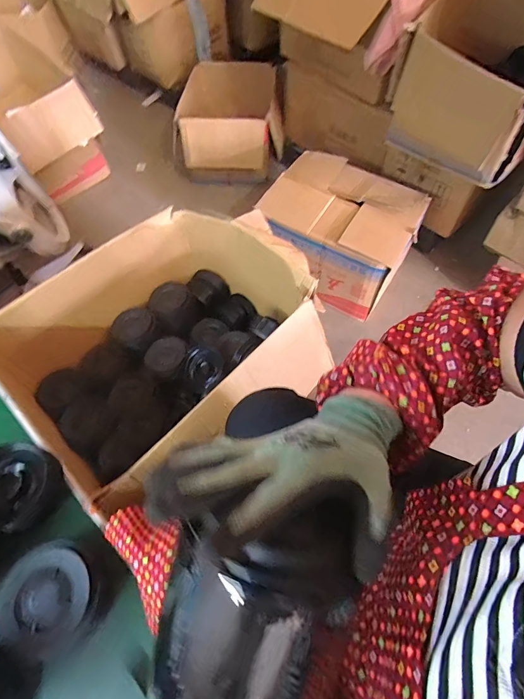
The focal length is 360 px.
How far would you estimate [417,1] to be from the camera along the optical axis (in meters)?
1.172

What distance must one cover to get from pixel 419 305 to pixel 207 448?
1576 millimetres

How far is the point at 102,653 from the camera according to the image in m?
0.461

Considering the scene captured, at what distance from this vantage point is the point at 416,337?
344 mm

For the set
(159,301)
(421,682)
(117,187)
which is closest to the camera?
(421,682)

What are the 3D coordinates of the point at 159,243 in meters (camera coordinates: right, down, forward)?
(-0.285, -0.297, 1.035)

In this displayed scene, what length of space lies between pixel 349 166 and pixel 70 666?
174.7 centimetres

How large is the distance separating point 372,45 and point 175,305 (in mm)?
1428

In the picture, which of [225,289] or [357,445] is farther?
[225,289]

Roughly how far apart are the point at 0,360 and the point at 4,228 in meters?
0.552

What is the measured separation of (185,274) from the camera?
1.117 meters

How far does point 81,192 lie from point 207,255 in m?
1.551

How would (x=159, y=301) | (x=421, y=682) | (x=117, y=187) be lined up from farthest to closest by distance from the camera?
(x=117, y=187)
(x=159, y=301)
(x=421, y=682)

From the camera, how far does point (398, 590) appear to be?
0.288 metres

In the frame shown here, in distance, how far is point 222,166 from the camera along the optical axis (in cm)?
208.7

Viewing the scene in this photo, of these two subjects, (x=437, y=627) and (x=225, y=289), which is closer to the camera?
(x=437, y=627)

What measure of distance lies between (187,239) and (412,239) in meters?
0.944

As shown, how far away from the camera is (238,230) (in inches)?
35.97

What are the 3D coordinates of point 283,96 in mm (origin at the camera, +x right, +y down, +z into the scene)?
(108, -1246, 1832)

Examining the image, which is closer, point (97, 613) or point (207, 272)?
point (97, 613)

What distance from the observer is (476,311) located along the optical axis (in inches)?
13.27

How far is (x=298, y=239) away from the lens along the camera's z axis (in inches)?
56.93

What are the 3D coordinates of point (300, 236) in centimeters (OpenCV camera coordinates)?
(15.2, -43.8, 142.8)
